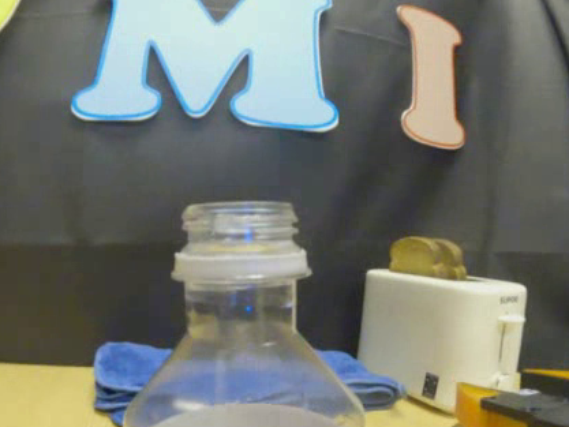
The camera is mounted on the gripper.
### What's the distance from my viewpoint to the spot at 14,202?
~451 millimeters

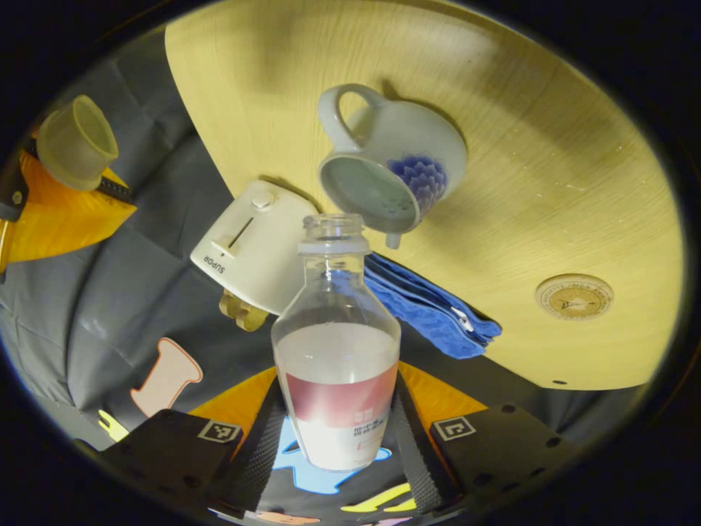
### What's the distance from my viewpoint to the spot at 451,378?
~417 millimeters

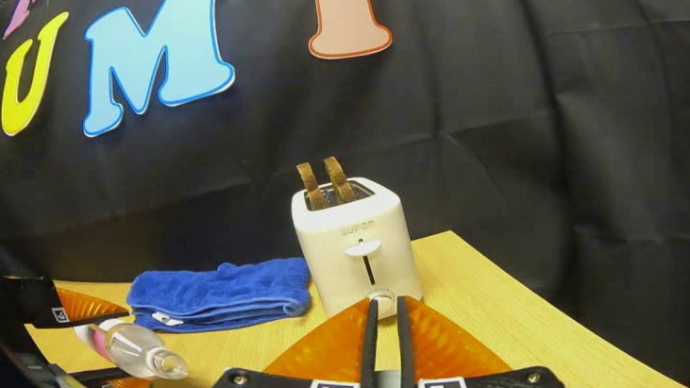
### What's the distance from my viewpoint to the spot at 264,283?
~437 millimeters

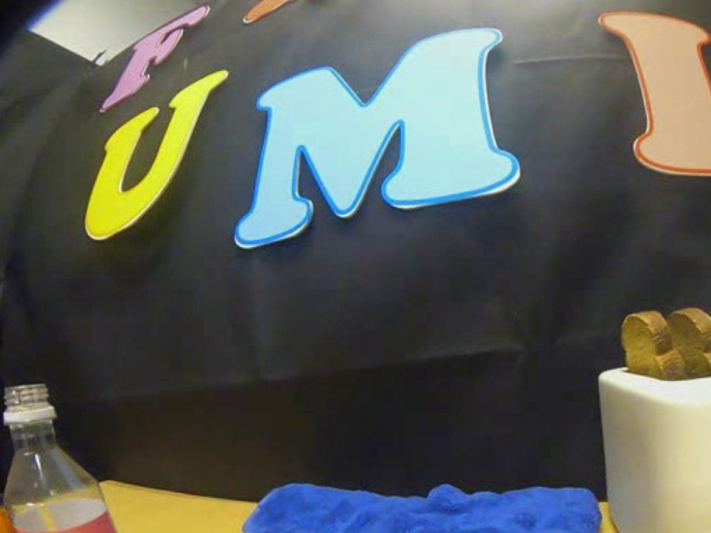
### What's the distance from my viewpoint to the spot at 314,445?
~484 millimeters

